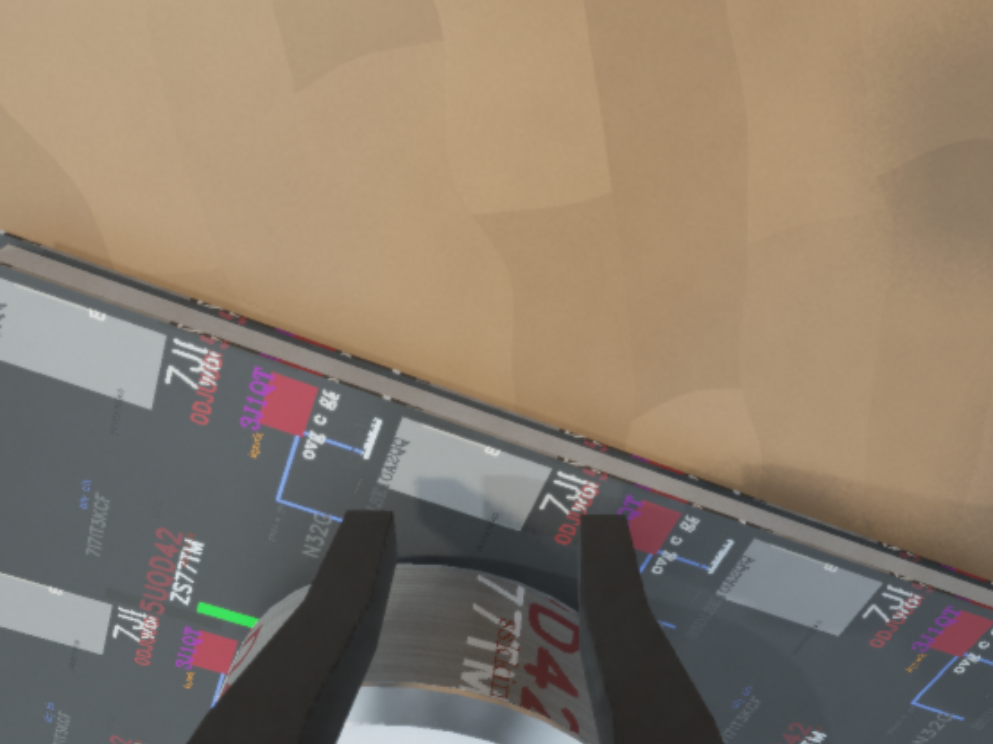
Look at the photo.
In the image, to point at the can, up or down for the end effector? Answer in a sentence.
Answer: Go down.
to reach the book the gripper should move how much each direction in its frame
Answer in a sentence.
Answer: Move the gripper 1.5 inches left, 0.3 inches up and 0.7 inches forward.
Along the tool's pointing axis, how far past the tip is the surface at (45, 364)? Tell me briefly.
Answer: Estimated 0.7 inches.
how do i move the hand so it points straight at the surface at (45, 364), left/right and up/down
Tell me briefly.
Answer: Roughly 2.9 inches left and 0.9 inches up.
